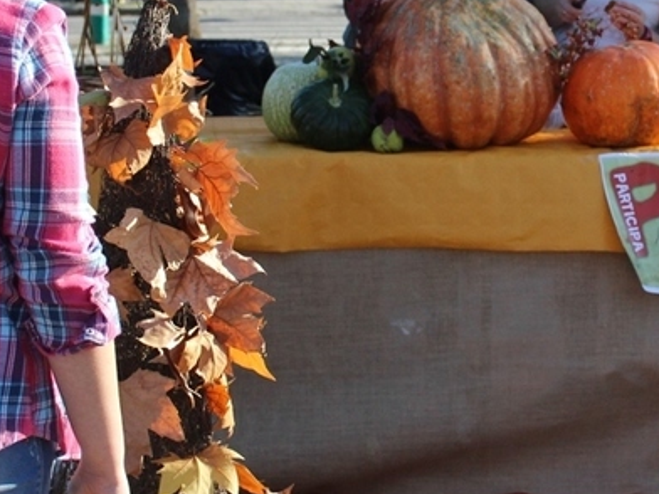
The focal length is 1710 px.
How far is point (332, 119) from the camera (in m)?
4.36
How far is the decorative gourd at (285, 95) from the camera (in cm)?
445.9
